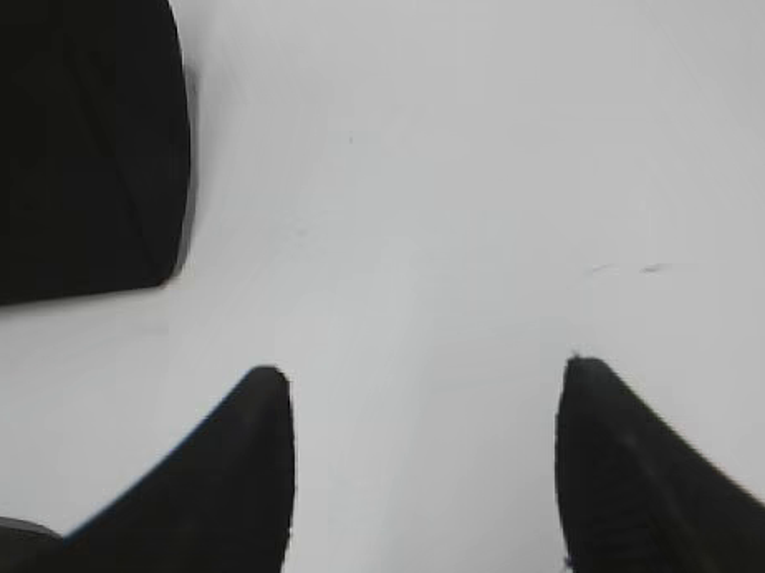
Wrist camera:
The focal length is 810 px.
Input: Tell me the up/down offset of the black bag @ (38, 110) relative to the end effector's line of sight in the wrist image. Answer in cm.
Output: Up 0.3 cm.
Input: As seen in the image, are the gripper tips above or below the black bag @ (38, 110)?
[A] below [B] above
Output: A
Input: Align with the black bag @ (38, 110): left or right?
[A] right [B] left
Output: B
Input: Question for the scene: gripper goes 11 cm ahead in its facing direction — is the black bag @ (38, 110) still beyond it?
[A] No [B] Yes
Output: B
